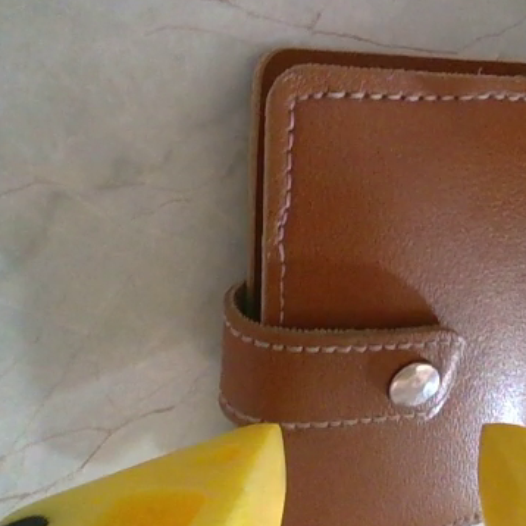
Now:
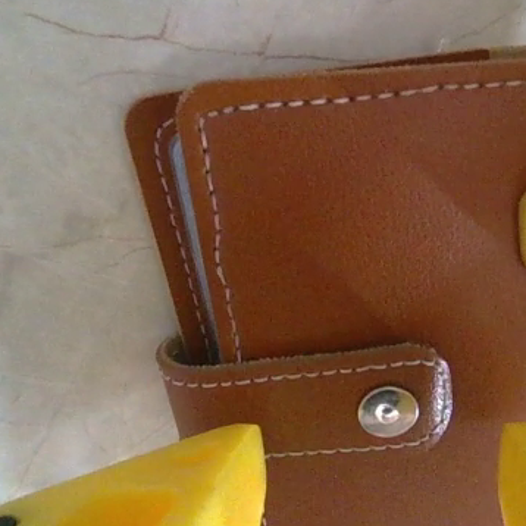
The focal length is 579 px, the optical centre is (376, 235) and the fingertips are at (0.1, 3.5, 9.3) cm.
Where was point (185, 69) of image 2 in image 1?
[243, 33]
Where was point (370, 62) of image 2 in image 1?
[409, 52]
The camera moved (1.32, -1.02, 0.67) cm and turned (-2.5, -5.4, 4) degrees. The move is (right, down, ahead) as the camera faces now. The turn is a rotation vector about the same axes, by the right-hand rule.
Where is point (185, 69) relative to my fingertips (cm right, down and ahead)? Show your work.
In image 1: (243, 33)
Lens distortion: small
With the camera's turn undone = (243, 33) rotated by (2.5, 5.4, -4) degrees = (283, 16)
Shift in x = 283 - 185 = 98 px
Pixels from centre = 283 - 376 = -93 px
Depth = (focal length * move right - pixels from centre * move ahead) / shift = (579 * 1.32 - (-93) * 0.67) / 98 = (764.28 - (-62.31)) / 98 = 826.59 / 98 = 8.4 cm
Right of the camera = (x - centre x) * depth / focal length = (185 - 376) * 8.4 / 579 = -2.8 cm
Down from the camera = (y - centre y) * depth / focal length = (69 - 235) * 8.4 / 579 = -2.4 cm
From the fingertips = (right, down, depth) - fingertips = (-2.8, -2.4, 8.4) - (0.1, 3.5, 9.3) = (-2.9, -5.9, -0.9) cm
Would closing now pinch that exact spot? no
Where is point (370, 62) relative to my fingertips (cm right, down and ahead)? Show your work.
In image 1: (409, 52)
Lens distortion: small
With the camera's turn undone = (409, 52) rotated by (2.5, 5.4, -4) degrees = (451, 18)
Shift in x = 451 - 370 = 81 px
Pixels from centre = 451 - 376 = 75 px
Depth = (focal length * move right - pixels from centre * move ahead) / shift = (579 * 1.32 - 75 * 0.67) / 81 = (764.28 - 50.25) / 81 = 714.03 / 81 = 8.8 cm
Right of the camera = (x - centre x) * depth / focal length = (370 - 376) * 8.8 / 579 = -0.1 cm
Down from the camera = (y - centre y) * depth / focal length = (62 - 235) * 8.8 / 579 = -2.6 cm
From the fingertips = (right, down, depth) - fingertips = (-0.1, -2.6, 8.8) - (0.1, 3.5, 9.3) = (-0.2, -6.1, -0.5) cm
Would closing now pinch that exact spot? no
